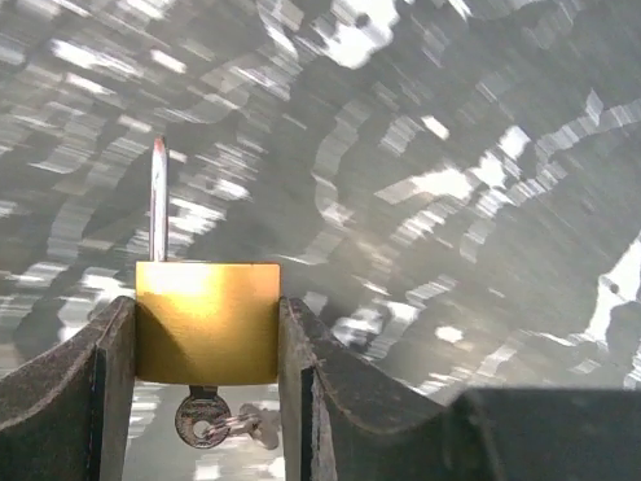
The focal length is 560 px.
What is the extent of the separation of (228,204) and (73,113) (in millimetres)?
104

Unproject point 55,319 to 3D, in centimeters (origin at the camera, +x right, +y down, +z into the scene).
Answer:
(-13.9, 4.2, 27.8)

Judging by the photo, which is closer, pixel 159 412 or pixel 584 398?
pixel 584 398

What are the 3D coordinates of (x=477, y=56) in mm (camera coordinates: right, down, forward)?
(69, -83, 264)

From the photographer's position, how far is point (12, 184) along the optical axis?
0.290 meters

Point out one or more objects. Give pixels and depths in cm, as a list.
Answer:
- small key (203, 419): 14.2 cm
- brass padlock (206, 322): 13.7 cm

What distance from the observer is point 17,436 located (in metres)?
0.057

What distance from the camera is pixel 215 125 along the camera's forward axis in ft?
0.911

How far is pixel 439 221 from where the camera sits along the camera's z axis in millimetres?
258

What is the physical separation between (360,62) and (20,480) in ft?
0.811

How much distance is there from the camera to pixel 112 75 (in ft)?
0.948

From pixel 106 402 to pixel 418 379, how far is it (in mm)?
180

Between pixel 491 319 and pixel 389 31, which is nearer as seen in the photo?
pixel 491 319

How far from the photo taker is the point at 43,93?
0.964 feet

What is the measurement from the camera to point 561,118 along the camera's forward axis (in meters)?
0.256

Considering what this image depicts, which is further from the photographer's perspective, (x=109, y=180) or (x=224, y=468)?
(x=109, y=180)

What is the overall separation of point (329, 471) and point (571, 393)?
0.124 ft

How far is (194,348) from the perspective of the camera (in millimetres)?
137
